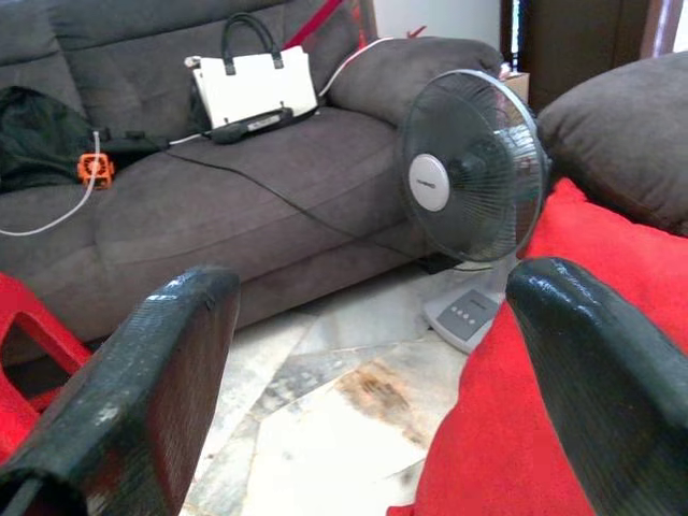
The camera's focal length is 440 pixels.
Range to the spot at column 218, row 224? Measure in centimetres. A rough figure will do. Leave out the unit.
88
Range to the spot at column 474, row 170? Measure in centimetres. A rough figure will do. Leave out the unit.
72
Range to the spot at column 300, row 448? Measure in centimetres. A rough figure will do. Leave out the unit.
84
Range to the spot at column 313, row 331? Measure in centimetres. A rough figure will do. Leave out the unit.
111
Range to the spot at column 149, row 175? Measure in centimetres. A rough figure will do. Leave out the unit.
96
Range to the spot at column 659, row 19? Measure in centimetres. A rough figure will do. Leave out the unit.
122
